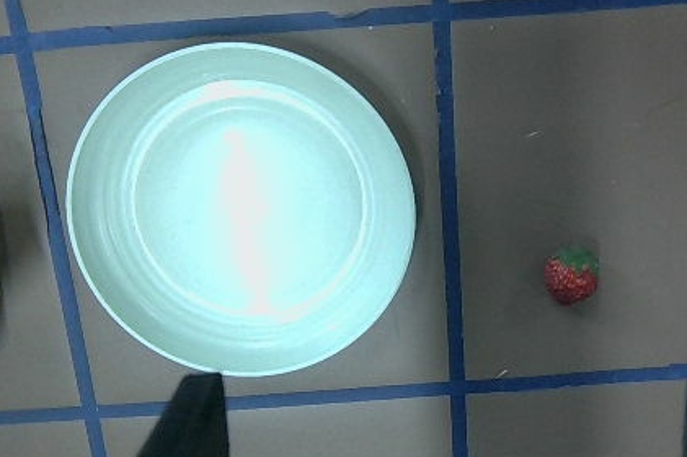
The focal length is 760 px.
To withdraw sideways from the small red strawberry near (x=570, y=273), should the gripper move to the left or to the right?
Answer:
left
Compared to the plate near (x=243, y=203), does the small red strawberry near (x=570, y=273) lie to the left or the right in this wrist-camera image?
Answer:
right
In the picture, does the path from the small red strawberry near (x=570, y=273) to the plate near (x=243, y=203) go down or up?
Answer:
up
